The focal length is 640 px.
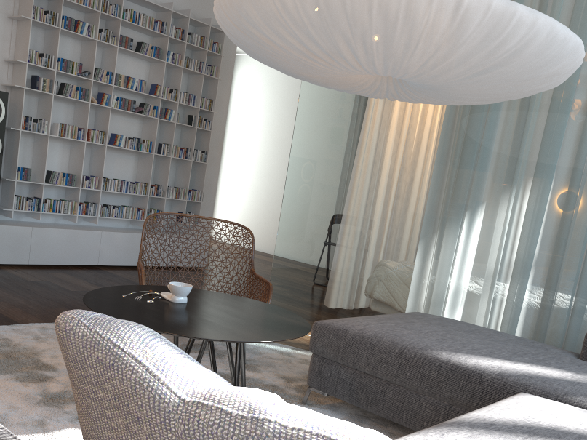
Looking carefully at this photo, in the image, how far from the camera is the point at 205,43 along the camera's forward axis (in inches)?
254

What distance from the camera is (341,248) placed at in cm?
423

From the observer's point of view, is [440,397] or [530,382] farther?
[440,397]

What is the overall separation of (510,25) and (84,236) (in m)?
4.33

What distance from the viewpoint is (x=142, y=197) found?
6.21 meters

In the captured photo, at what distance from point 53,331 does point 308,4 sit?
7.46ft

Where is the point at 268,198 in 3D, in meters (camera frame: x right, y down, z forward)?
(-0.36, -0.29, 9.18)

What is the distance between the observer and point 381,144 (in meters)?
4.09

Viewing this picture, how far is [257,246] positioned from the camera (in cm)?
924

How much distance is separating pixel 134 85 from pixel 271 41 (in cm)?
374

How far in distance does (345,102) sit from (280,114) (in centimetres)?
490

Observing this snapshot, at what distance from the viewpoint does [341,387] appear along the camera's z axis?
2.76m

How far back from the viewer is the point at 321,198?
14.3 feet

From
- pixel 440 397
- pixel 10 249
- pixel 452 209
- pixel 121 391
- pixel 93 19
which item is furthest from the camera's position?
pixel 93 19

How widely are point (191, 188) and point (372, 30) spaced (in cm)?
483

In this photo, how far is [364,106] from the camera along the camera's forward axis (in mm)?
4196

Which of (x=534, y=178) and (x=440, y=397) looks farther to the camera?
(x=534, y=178)

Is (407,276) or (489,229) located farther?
(407,276)

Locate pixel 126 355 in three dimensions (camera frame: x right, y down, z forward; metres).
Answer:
(-0.15, 0.12, 0.55)

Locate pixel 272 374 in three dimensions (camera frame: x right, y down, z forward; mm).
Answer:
(-110, 801, 3287)

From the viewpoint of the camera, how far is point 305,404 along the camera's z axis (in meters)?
2.91

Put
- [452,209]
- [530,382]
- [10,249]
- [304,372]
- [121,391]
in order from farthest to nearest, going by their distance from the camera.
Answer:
[10,249], [452,209], [304,372], [530,382], [121,391]

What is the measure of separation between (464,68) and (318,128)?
86.4 inches
